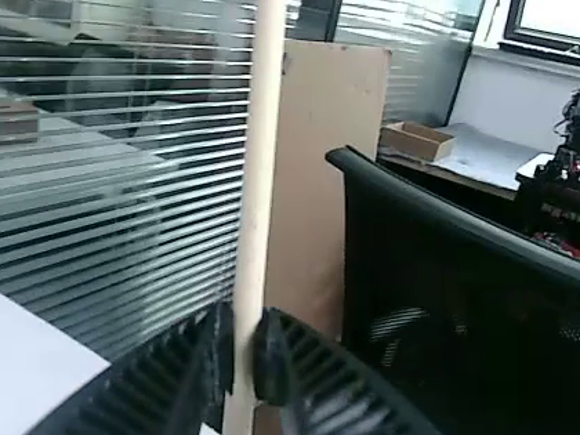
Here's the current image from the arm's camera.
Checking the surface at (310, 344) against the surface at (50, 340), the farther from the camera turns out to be the surface at (50, 340).
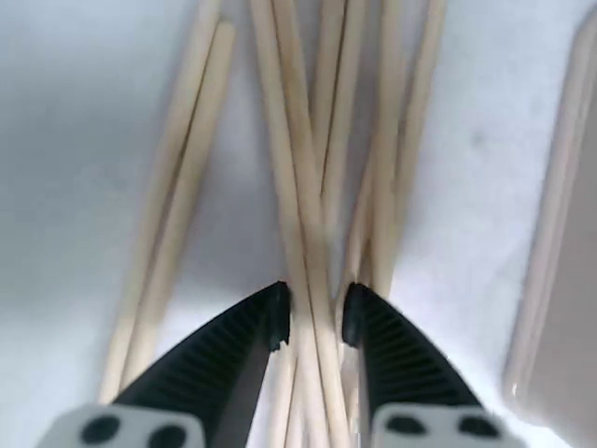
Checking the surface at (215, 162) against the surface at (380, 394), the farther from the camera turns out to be the surface at (215, 162).
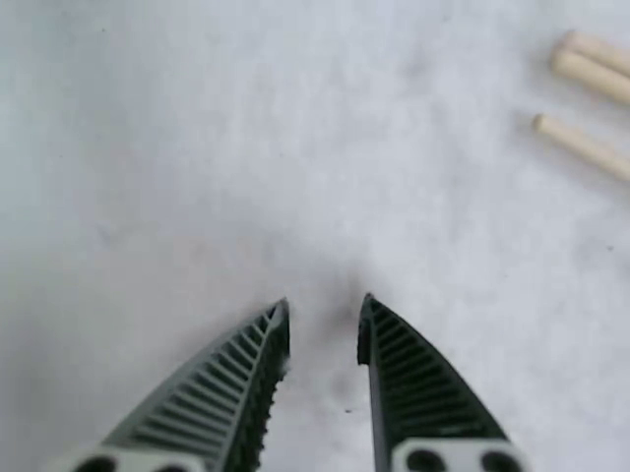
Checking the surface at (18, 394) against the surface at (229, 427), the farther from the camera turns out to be the surface at (18, 394).
